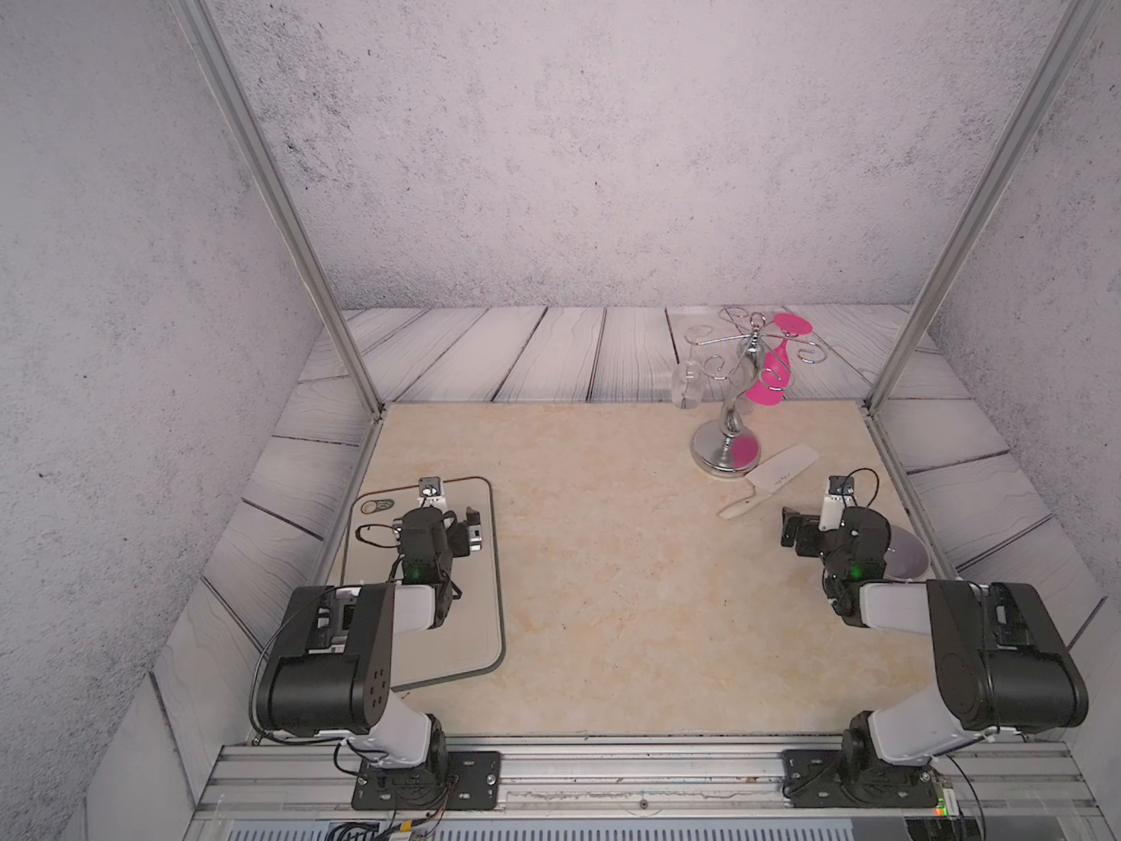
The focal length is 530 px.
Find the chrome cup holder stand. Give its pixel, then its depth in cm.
(726, 448), 113.1 cm
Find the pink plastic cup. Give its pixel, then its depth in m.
(777, 369), 1.026 m
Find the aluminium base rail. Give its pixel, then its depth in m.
(1001, 778), 0.757 m
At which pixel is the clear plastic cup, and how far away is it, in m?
(686, 383), 1.087 m
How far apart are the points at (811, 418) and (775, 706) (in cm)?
65.6
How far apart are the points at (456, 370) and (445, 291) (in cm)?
20.1
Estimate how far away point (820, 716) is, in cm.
80.6
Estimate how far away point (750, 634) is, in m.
0.889
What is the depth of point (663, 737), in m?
0.813
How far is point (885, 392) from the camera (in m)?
1.215
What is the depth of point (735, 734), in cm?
81.1
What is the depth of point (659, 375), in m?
1.214
